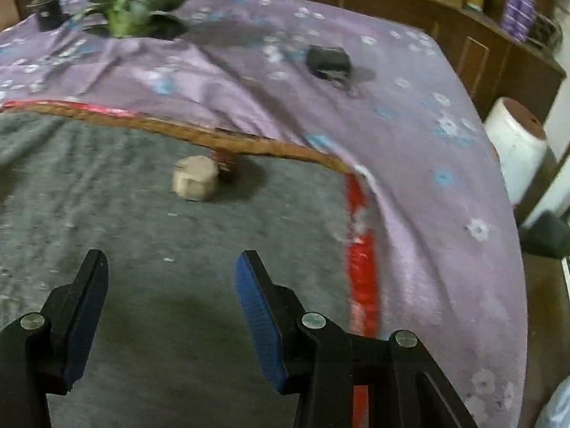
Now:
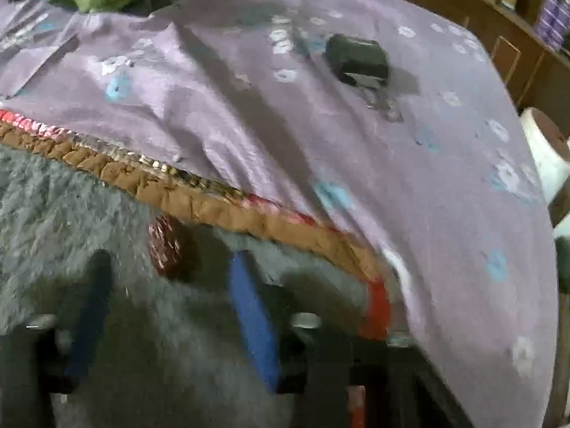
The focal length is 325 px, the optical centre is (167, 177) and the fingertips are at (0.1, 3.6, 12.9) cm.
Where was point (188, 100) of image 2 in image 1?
[218, 90]
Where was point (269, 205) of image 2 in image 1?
[280, 141]
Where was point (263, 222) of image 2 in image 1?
[277, 148]
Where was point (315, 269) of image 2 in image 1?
[311, 169]
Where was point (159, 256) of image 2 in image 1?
[219, 165]
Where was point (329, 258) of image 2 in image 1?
[318, 162]
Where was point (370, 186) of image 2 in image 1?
[342, 135]
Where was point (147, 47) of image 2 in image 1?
[179, 61]
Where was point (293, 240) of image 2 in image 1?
[296, 154]
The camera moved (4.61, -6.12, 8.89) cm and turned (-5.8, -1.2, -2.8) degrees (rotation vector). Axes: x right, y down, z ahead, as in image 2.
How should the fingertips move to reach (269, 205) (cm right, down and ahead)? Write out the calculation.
In image 1: (280, 141)
Lens distortion: small
With the camera's turn undone = (280, 141) rotated by (5.8, 1.2, 2.8) degrees = (292, 113)
Parallax in y = 113 - 205 = -92 px
Pixels from centre = 113 - 177 = -64 px
Depth = (focal length * move down - pixels from centre * move ahead) / parallax = (325 * (-6.12) - (-64) * 8.89) / (-92) = (-1989 - (-568.96)) / (-92) = -1420.04 / (-92) = 15.4 cm
Right of the camera: about 5.0 cm
Down from the camera: about 1.4 cm
Offset = (right, down, depth) - fingertips = (5.0, 1.4, 15.4) - (0.1, 3.6, 12.9) = (4.9, -2.2, 2.5) cm
Is that point where the fingertips would close? no
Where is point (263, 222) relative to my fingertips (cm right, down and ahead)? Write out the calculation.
In image 1: (277, 148)
Lens distortion: small
With the camera's turn undone = (277, 148) rotated by (5.8, 1.2, 2.8) degrees = (288, 120)
Parallax in y = 120 - 222 = -102 px
Pixels from centre = 120 - 177 = -57 px
Depth = (focal length * move down - pixels from centre * move ahead) / parallax = (325 * (-6.12) - (-57) * 8.89) / (-102) = (-1989 - (-506.73)) / (-102) = -1482.27 / (-102) = 14.5 cm
Right of the camera: about 4.5 cm
Down from the camera: about 2.1 cm
Offset = (right, down, depth) - fingertips = (4.5, 2.1, 14.5) - (0.1, 3.6, 12.9) = (4.4, -1.5, 1.6) cm
Is that point where the fingertips would close? no
